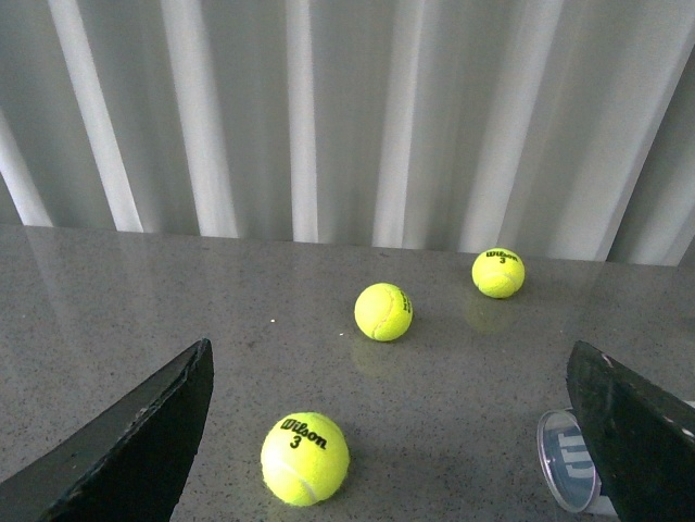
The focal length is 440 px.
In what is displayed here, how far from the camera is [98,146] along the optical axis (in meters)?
0.63

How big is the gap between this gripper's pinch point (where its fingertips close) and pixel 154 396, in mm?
50

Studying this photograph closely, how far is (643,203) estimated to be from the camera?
66.9 cm

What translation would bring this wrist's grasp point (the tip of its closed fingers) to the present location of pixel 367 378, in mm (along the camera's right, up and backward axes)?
(13, -97, -360)

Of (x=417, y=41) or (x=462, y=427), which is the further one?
(x=417, y=41)

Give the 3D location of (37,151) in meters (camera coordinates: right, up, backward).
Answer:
(-0.479, 0.179, -0.664)

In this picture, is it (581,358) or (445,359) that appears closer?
(581,358)

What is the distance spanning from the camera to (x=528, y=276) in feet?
2.19

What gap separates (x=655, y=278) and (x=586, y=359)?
732 mm

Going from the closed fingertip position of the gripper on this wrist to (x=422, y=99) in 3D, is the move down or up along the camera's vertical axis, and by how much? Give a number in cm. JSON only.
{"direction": "up", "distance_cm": 24.6}

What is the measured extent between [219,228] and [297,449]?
47.5 cm

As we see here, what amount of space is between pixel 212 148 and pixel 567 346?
1.787 feet

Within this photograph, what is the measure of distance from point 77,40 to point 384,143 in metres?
0.42

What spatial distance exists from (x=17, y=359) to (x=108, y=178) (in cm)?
31.4

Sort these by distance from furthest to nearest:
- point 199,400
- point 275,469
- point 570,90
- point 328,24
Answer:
point 570,90
point 328,24
point 275,469
point 199,400

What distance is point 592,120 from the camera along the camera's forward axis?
23.71 inches

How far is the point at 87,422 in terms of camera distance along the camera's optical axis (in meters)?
0.40

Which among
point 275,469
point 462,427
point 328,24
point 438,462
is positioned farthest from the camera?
point 328,24

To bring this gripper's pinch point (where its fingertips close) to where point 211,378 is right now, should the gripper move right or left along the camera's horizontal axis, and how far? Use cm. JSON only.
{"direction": "left", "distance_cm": 4.1}

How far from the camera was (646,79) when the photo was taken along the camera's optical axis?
0.56 metres

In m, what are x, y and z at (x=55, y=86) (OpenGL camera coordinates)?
(-0.413, 0.256, -0.609)

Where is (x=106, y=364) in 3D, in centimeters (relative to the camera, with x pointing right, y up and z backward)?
(-25.5, -10.3, -45.7)

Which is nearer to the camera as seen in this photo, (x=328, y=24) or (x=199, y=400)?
(x=199, y=400)

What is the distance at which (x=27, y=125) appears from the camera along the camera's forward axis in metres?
0.64

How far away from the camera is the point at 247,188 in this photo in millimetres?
683

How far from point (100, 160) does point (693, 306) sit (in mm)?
899

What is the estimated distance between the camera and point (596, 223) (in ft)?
2.20
